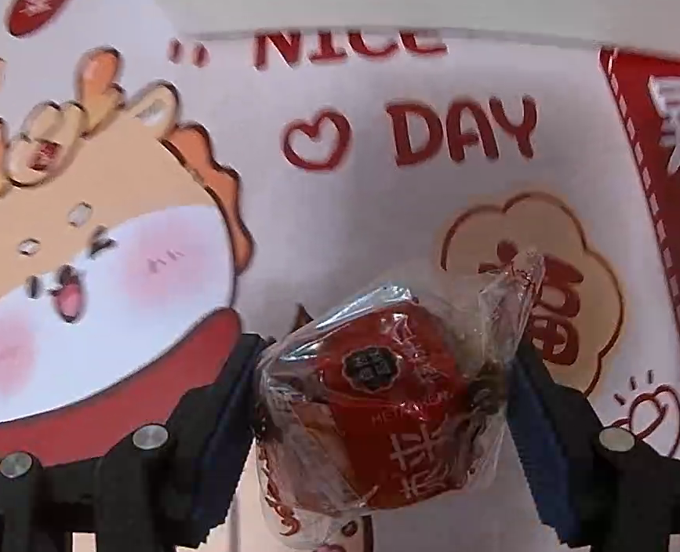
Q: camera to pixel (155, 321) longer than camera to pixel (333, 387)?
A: Yes.
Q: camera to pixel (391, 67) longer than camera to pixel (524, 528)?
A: Yes.
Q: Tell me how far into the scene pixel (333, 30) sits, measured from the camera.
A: About 20.7 centimeters.
